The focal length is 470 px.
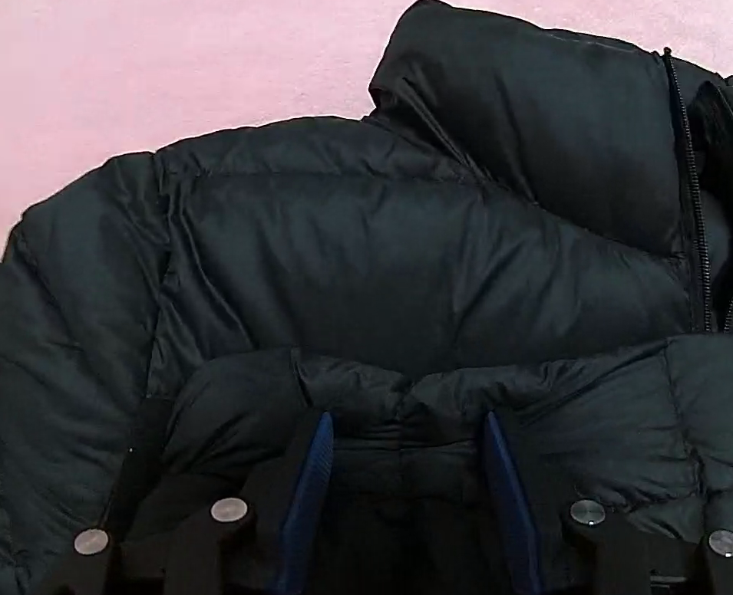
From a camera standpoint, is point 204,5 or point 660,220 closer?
point 660,220

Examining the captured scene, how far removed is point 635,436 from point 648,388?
14mm

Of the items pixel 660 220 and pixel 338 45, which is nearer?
pixel 660 220

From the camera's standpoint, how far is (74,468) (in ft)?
0.365

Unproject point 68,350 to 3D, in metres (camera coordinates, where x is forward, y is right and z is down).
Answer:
(0.117, -0.086, 0.015)

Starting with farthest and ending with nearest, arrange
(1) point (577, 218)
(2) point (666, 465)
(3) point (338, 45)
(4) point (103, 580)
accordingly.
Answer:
(3) point (338, 45), (1) point (577, 218), (2) point (666, 465), (4) point (103, 580)

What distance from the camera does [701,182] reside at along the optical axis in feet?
0.406

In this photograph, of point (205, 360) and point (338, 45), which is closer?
point (205, 360)

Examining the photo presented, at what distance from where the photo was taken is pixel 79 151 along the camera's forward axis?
19.8 centimetres

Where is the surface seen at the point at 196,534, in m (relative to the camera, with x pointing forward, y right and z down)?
(0.068, -0.029, 0.039)

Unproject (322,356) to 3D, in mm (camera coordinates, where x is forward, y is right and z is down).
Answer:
(120, -11, 15)

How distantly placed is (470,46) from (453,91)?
18 mm

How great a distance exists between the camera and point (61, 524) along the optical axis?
0.350 ft

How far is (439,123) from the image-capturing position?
0.453 feet

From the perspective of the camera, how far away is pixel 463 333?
11.9 centimetres

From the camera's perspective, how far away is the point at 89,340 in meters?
0.118

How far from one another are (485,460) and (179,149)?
5.23 inches

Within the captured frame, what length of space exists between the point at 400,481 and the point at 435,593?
3.0cm

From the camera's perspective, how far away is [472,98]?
0.431 ft

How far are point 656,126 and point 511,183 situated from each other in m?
0.049

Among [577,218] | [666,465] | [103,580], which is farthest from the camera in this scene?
[577,218]

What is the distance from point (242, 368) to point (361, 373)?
30 mm

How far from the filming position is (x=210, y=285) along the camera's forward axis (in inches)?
4.95
